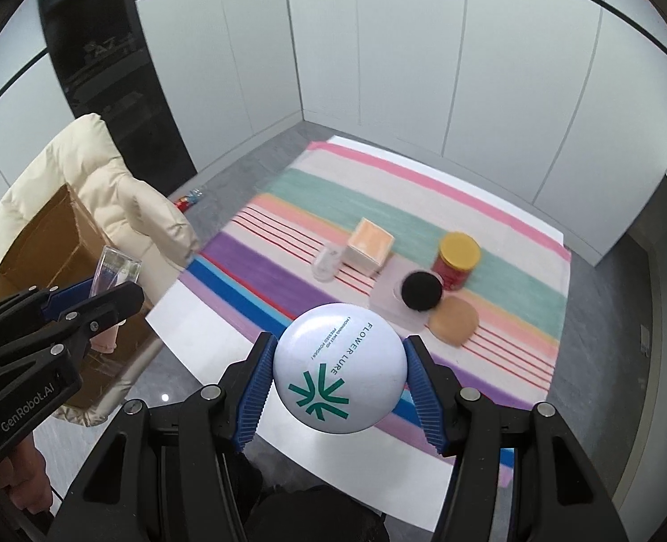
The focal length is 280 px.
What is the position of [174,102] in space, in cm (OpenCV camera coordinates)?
(-67.7, -71.1, 85.6)

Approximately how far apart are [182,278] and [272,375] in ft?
1.173

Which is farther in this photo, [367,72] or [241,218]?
[367,72]

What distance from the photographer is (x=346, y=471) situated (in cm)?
24.4

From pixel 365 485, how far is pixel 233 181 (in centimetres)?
130.9

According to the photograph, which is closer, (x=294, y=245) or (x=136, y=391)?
(x=294, y=245)

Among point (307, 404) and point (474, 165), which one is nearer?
point (307, 404)

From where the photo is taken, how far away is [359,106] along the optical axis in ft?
3.915

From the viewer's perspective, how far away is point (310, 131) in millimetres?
1429

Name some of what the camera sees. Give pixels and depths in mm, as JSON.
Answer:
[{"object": "striped cloth", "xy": [492, 220], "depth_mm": 420}, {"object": "black puff", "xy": [421, 291], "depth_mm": 317}, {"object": "tan sponge", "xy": [453, 321], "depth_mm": 314}, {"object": "white table", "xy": [372, 492], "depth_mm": 228}, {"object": "peach-topped box", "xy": [370, 246], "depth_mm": 343}, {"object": "pale tray", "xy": [392, 302], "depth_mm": 327}]

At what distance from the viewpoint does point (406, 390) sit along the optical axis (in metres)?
0.291

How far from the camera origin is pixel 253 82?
109.3 cm

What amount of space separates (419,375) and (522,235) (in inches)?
17.32

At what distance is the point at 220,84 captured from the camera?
38.06 inches

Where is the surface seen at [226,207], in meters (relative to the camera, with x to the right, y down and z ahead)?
(-0.476, -0.281, 1.134)

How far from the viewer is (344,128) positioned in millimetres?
1374

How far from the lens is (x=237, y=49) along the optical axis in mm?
900

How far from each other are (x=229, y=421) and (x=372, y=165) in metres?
0.517
